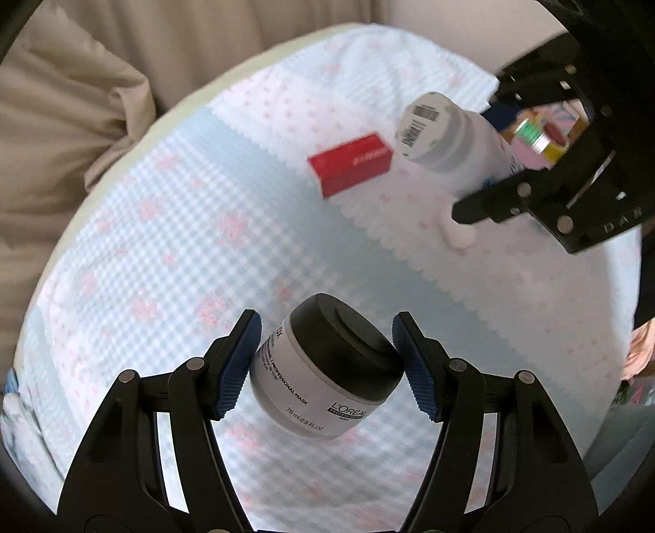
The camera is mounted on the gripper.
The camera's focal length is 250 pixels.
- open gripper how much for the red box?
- Approximately 4.9 cm.
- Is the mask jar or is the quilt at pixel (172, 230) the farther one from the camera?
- The quilt.
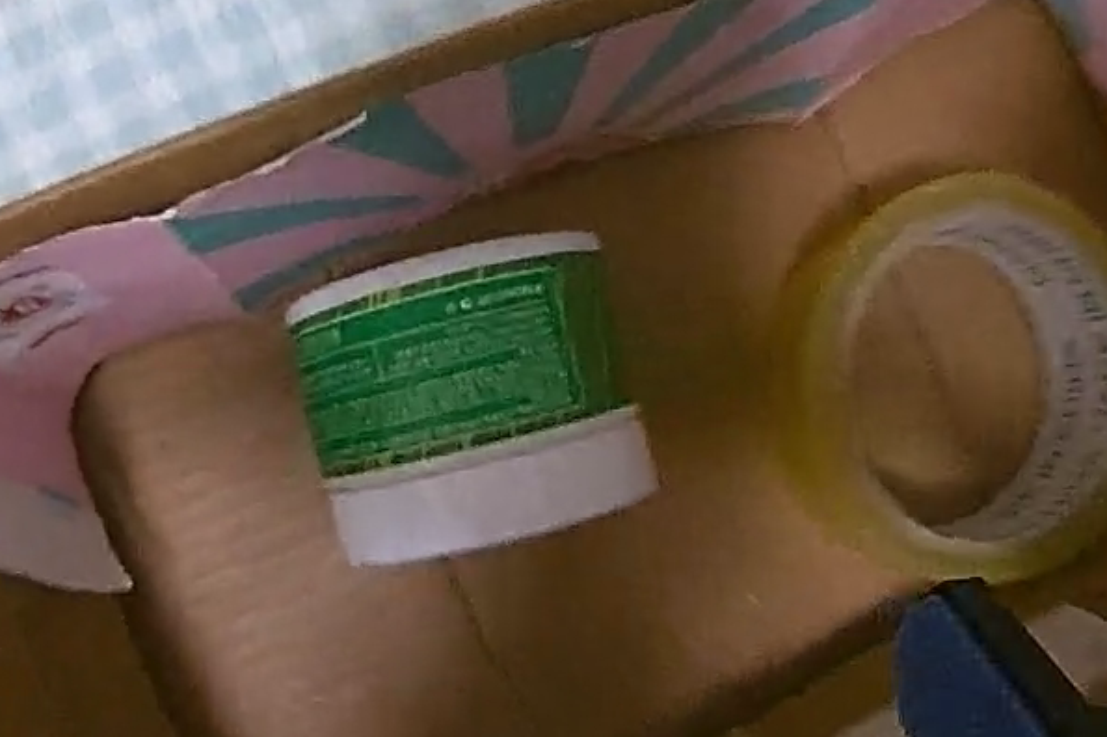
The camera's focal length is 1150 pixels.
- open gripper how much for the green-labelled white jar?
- Approximately 5.2 cm.
